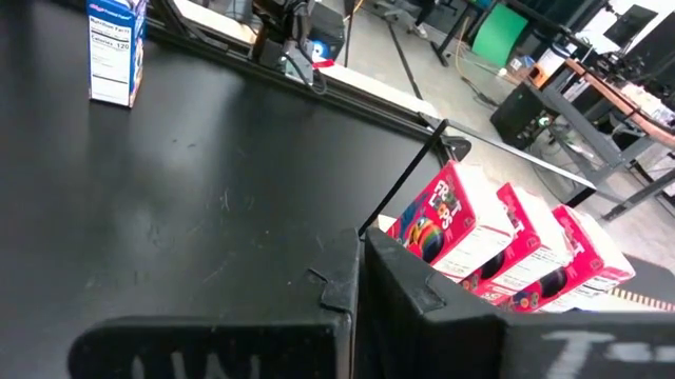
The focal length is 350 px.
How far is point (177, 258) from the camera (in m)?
0.307
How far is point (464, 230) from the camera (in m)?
0.259
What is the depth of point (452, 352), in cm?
4.6
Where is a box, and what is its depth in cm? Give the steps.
Position in the image: (454, 226)
Edges: (422, 190), (494, 254)
Span in the image = √((494 − 422)² + (254 − 190)²) = 96 px
Real span ≈ 8.1 cm
Depth = focal length × real span ÷ span in the image = 350 × 8.1 ÷ 96 = 29.5 cm
